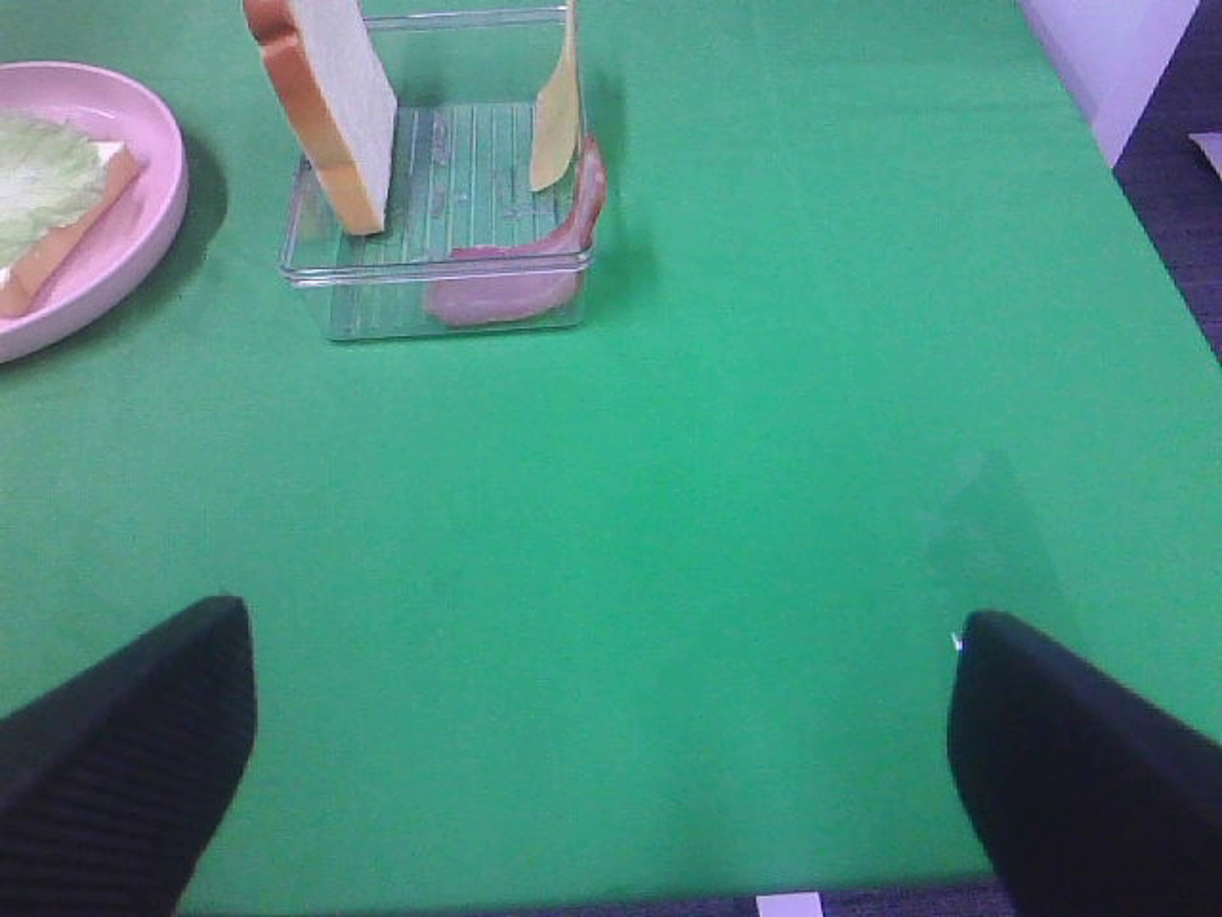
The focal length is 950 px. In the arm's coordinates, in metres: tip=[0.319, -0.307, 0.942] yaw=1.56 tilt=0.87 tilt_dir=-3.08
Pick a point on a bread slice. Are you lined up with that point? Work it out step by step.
Bread slice: pixel (319, 58)
Going straight down, the gripper lands at: (645, 846)
Error right in the picture ≈ -0.132 m
Error up in the picture ≈ 0.306 m
Picture right, in the arm's axes = (cos(yaw), sin(yaw)) = (cos(1.56), sin(1.56)) = (0.011, 1.000)
Picture up, in the arm's axes = (-sin(yaw), cos(yaw)) = (-1.000, 0.011)
Move = error right × picture right + error up × picture up = -0.132 × (0.011, 1.000) + 0.306 × (-1.000, 0.011) = (-0.307, -0.129) m
Target = tip + move = (0.319, -0.307) + (-0.307, -0.129) = (0.012, -0.436) m
Length of the move = √((-0.307)² + (-0.129)²) = 0.333 m
Lined up (within 0.02 m)? 0.333 ≥ 0.02, so no
